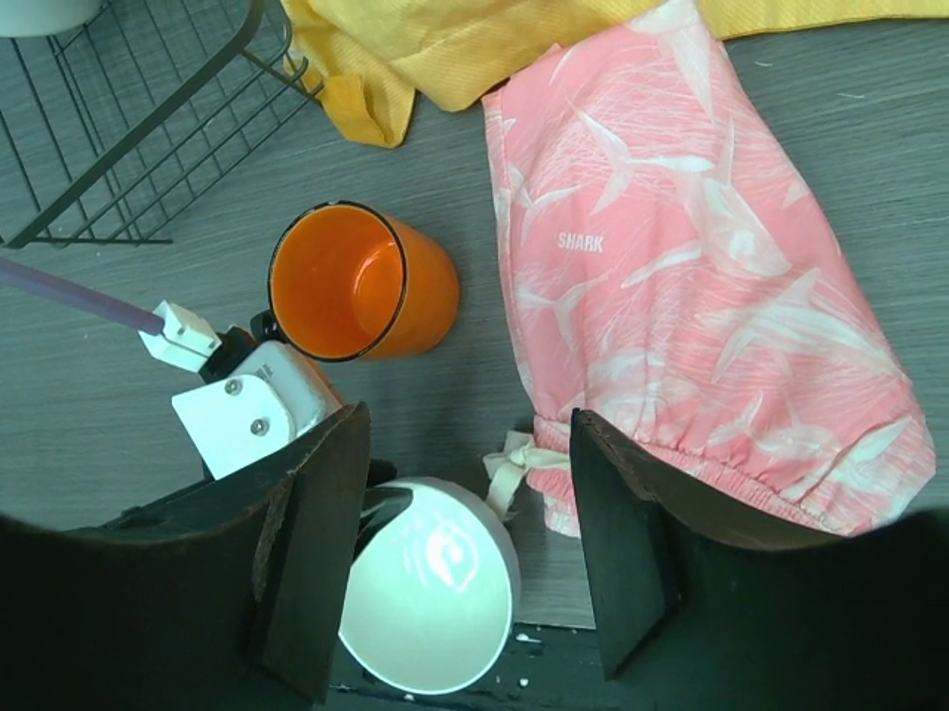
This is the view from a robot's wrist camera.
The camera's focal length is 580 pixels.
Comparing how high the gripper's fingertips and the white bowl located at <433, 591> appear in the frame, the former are higher.
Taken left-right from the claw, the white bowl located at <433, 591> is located 2.3 cm left.
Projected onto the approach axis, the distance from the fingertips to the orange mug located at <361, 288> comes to 20.7 cm.
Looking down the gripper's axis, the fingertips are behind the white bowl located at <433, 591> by 2.9 cm.
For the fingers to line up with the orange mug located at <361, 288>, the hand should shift 7.7 cm left.
